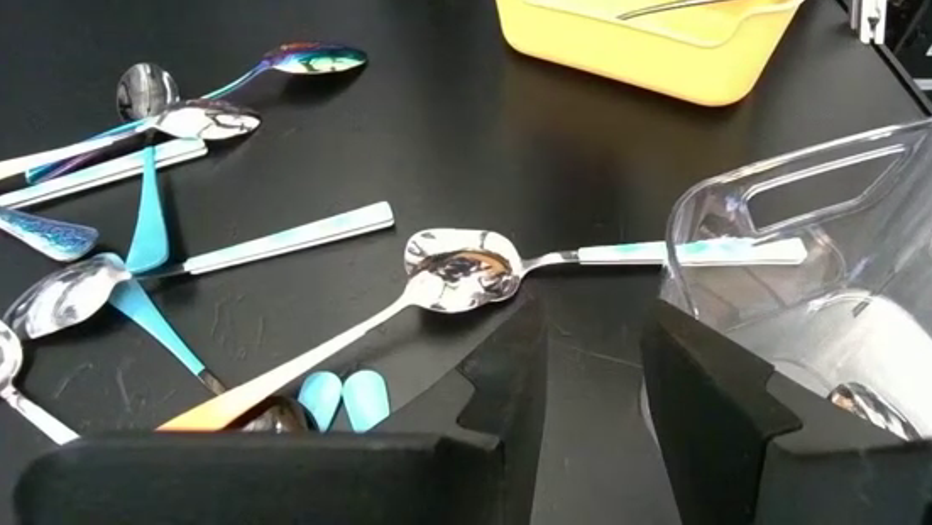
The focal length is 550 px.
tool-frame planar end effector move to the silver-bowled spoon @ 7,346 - left: 23.6cm, down: 7.1cm
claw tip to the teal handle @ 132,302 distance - 24.3cm
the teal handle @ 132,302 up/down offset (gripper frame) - down: 6.3cm
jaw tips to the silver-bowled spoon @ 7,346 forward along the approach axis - 10.1cm
